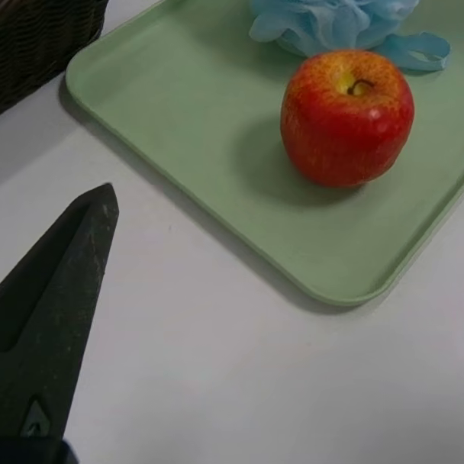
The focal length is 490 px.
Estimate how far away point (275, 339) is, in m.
0.273
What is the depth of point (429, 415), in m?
0.258
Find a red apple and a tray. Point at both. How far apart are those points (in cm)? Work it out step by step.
Red apple: at (346, 117), depth ≈ 26.5 cm
Tray: at (200, 116), depth ≈ 34.4 cm
Difference in the image plane ≈ 9.0 cm
Depth difference = 34.4 − 26.5 = 7.9 cm
Distance = √(difference in the image plane² + depth difference²) = √(9.0² + 7.9²) = 12.0 cm
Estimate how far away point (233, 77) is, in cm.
36.5
